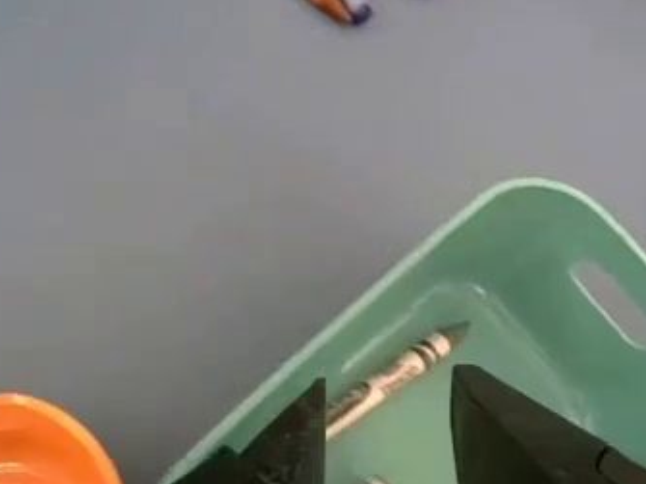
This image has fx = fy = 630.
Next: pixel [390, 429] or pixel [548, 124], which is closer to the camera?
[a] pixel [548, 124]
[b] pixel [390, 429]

b

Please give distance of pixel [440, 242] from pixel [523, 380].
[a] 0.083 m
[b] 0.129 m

a

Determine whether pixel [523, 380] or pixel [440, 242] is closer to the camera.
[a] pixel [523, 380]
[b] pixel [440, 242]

b

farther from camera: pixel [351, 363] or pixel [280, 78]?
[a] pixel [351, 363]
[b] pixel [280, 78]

b

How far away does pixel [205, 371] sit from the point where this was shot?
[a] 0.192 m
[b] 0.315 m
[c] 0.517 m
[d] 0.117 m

a

